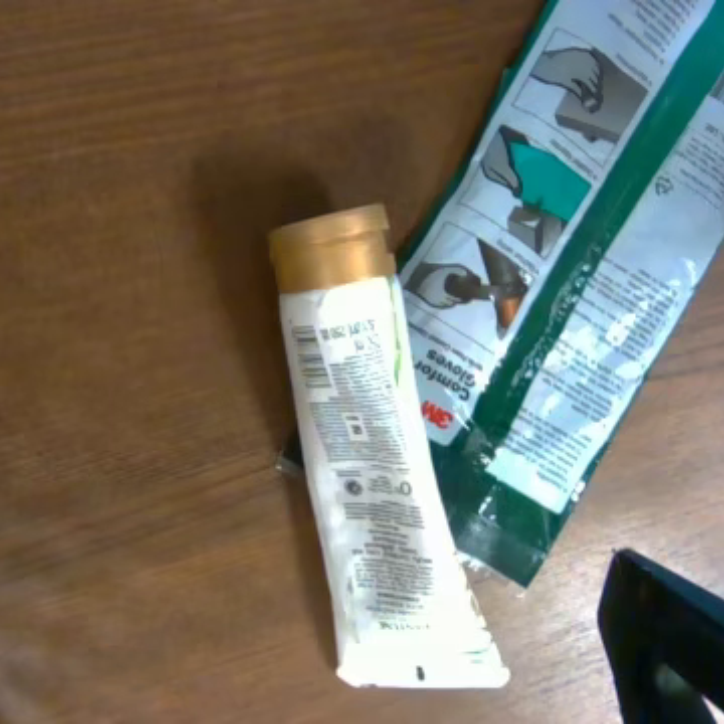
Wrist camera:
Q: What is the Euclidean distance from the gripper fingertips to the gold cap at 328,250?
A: Estimated at 164 mm.
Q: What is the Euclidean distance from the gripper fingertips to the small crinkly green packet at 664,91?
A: Estimated at 300 mm.
